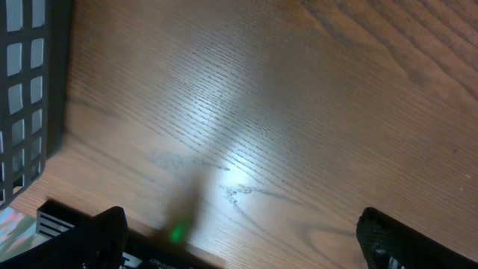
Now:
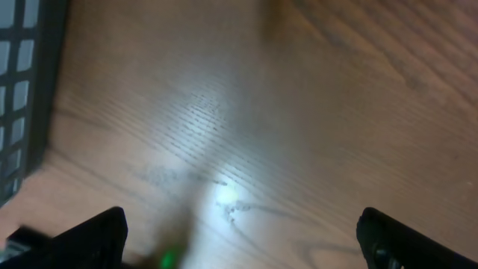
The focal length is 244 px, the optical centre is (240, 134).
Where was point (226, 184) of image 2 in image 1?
[229, 169]
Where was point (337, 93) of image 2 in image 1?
[337, 86]
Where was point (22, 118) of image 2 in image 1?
[40, 109]
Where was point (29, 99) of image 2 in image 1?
[44, 91]
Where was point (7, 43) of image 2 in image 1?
[19, 45]
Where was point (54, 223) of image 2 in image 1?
[77, 198]
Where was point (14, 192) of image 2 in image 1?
[39, 172]
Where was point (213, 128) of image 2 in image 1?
[216, 117]
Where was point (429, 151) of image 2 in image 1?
[428, 143]
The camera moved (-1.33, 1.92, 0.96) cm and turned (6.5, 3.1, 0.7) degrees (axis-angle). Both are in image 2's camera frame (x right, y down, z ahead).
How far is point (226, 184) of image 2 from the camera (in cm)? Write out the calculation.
Match in image 1: (229, 169)
Lens distortion: small
With the camera's turn undone = (229, 169) rotated by (-6.5, -3.1, -0.7) degrees = (216, 198)
Shift in y = 198 − 184 = 14 px
Pixels from centre = 198 − 134 = 64 px
Depth = (focal length × move down − pixels from centre × move ahead) ÷ shift = (244 × 1.92 − 64 × 0.96) ÷ 14 = (468.48 − 61.44) ÷ 14 = 407.04 ÷ 14 = 29.1 cm
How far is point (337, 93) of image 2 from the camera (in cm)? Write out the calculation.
Match in image 1: (337, 86)
Lens distortion: small
With the camera's turn undone = (337, 86) rotated by (-6.5, -3.1, -0.7) degrees = (320, 114)
Shift in y = 114 − 93 = 21 px
Pixels from centre = 114 − 134 = -20 px
Depth = (focal length × move down − pixels from centre × move ahead) ÷ shift = (244 × 1.92 − (-20) × 0.96) ÷ 21 = (468.48 − (-19.2)) ÷ 21 = 487.68 ÷ 21 = 23.2 cm
